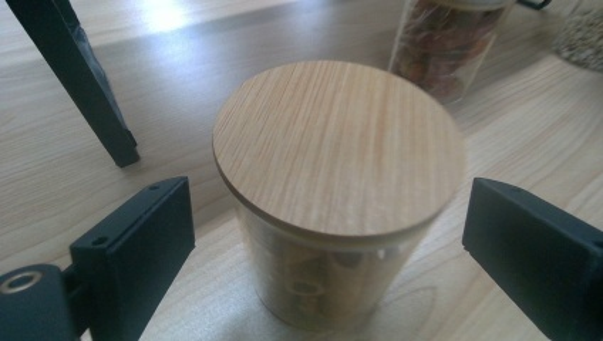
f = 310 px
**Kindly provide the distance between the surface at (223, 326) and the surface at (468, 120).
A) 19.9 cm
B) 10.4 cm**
A

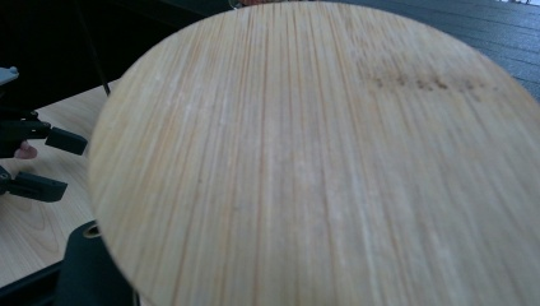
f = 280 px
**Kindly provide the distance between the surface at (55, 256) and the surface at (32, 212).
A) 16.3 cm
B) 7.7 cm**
B

